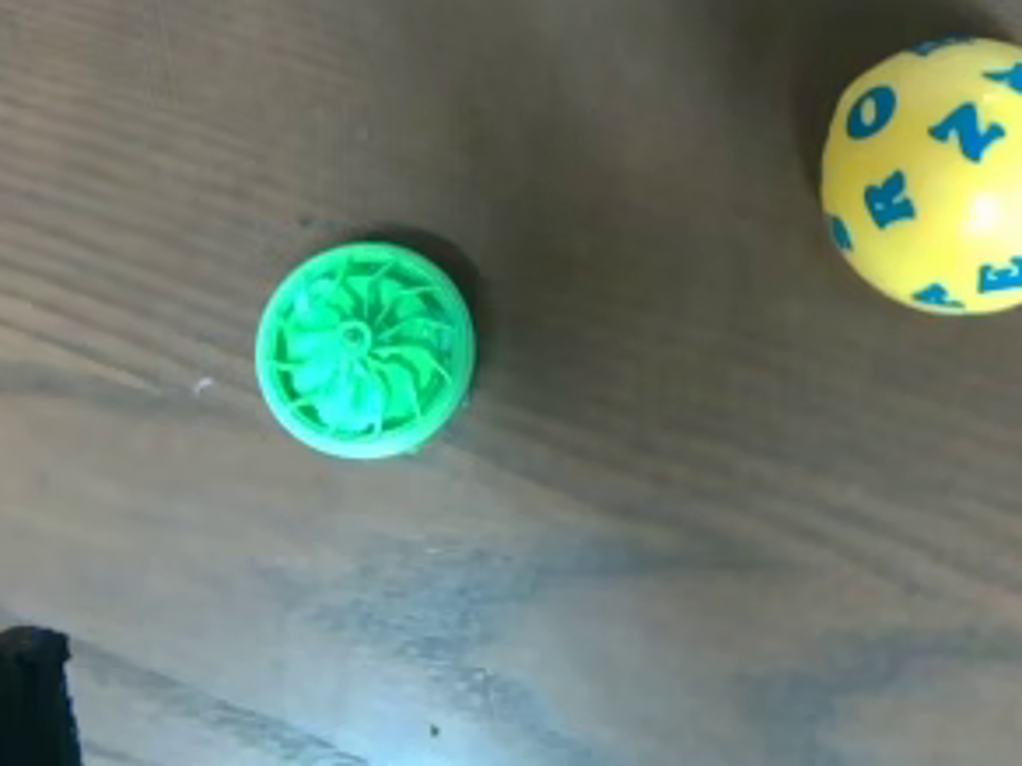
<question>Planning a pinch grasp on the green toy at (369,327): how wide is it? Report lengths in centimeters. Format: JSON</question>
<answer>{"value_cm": 5.1}</answer>
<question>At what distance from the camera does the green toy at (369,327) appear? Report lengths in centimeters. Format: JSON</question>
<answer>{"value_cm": 26.9}</answer>
